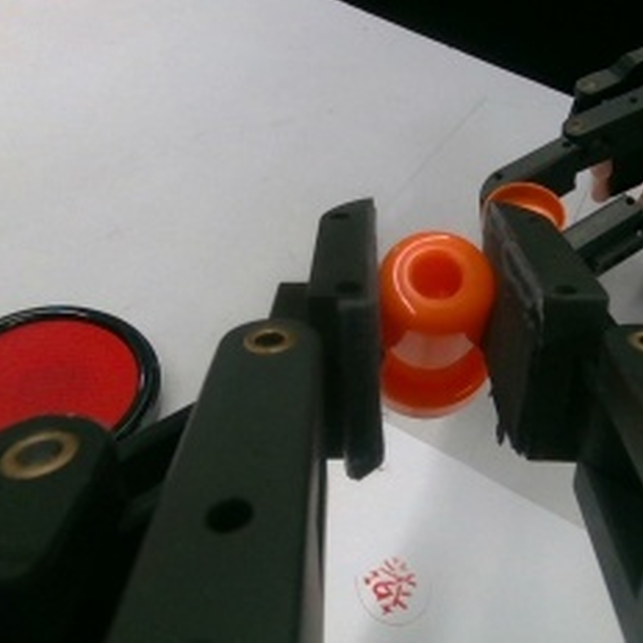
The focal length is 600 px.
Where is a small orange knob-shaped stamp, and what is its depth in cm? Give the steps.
Pixel: (433, 270)
Endpoints: (436, 234), (436, 414)
Size in the image = 414 - 234 = 180 px
Actual size ≈ 3.1 cm
Distance from the camera = focal length · actual size / size in the image = 600 · 3.1 / 180 = 10.3 cm
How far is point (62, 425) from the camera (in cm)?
6.1
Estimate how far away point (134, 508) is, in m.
0.063
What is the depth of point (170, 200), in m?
0.284
